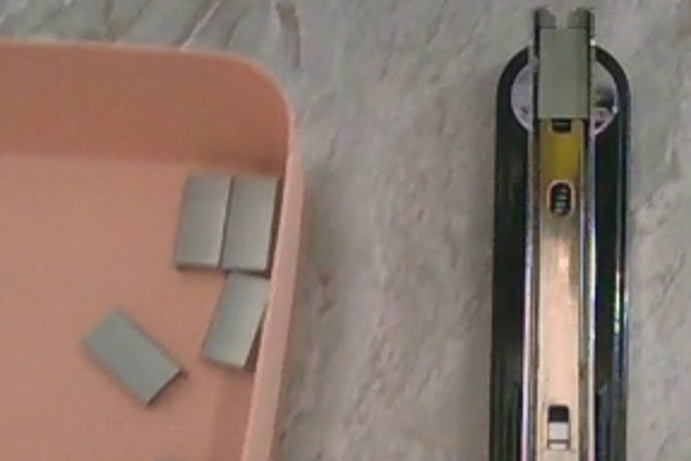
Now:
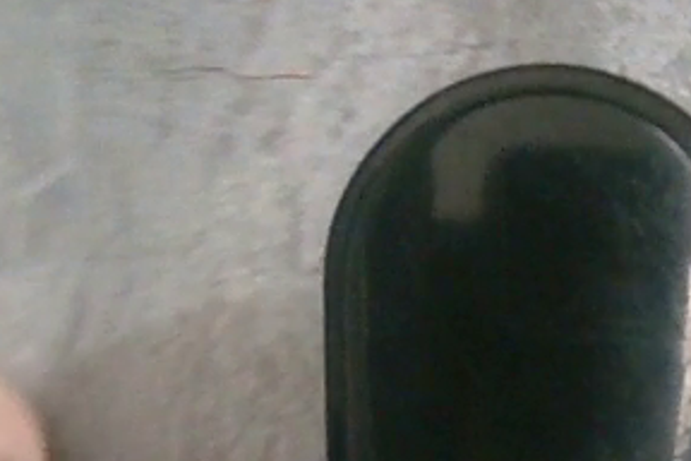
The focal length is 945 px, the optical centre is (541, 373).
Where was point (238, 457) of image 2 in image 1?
[402, 220]
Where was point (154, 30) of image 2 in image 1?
[384, 31]
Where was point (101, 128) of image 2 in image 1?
[353, 71]
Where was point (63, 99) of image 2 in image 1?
[337, 58]
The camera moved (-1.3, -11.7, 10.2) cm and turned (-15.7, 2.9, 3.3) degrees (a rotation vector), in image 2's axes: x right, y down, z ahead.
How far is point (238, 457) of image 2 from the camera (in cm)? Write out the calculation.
Same point in image 1: (402, 220)
Lens distortion: small
Without the rotation = (402, 220) rotated by (15.7, -2.9, -3.3) degrees = (321, -57)
Disparity in y = -57 - 457 = -514 px
Pixels from centre = -57 - 373 = -430 px
Depth = (focal length * move down - pixels from centre * move ahead) / disparity = (945 * (-11.7) - (-430) * 10.2) / (-514) = (-11056.5 - (-4386)) / (-514) = -6670.5 / (-514) = 13.0 cm
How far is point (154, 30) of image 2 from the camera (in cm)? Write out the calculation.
Same point in image 1: (384, 31)
Lens distortion: small
Without the rotation = (384, 31) rotated by (15.7, -2.9, -3.3) degrees = (274, -296)
Disparity in y = -296 - 30 = -326 px
Pixels from centre = -296 - 373 = -669 px
Depth = (focal length * move down - pixels from centre * move ahead) / disparity = (945 * (-11.7) - (-669) * 10.2) / (-326) = (-11056.5 - (-6823.8)) / (-326) = -4232.7 / (-326) = 13.0 cm
